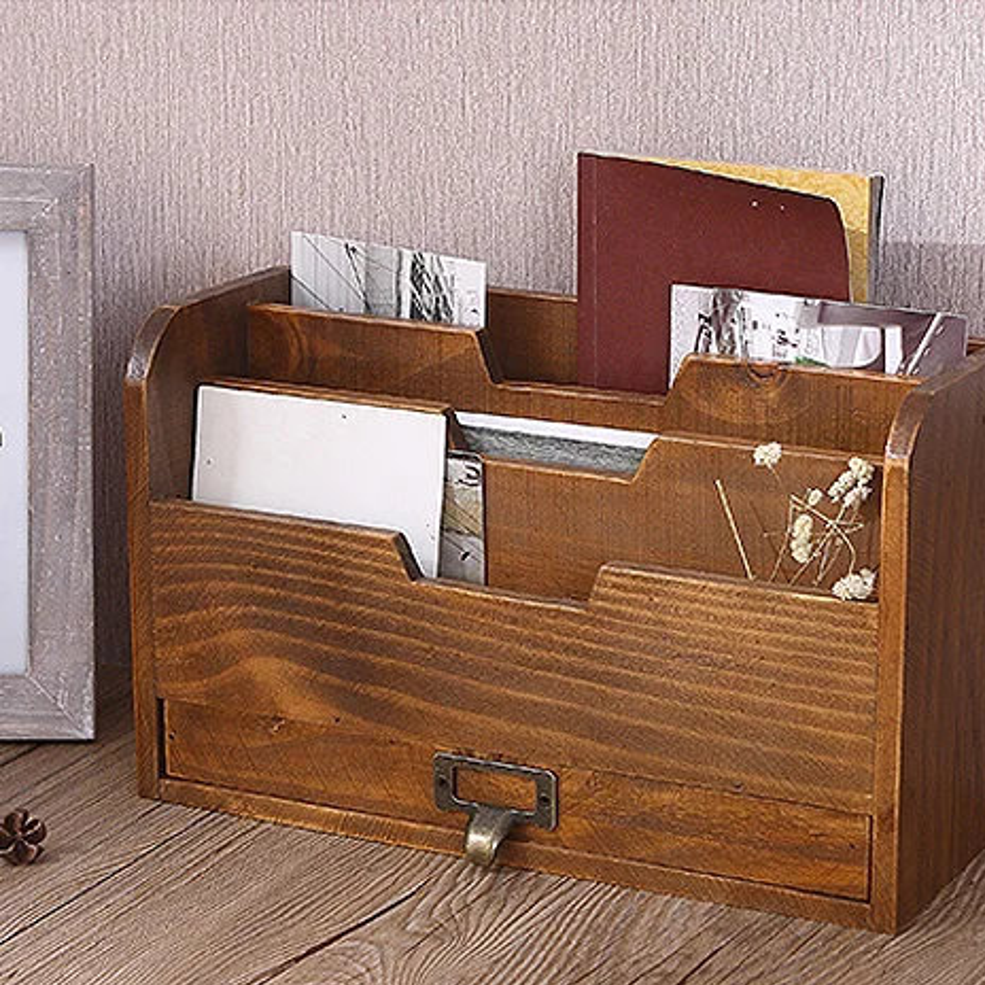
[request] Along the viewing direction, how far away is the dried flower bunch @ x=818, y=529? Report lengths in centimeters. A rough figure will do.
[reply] 128
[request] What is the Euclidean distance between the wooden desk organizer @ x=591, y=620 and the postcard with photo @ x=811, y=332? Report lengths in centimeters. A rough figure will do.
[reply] 15
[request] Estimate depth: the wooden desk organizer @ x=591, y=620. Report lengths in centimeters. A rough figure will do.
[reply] 130
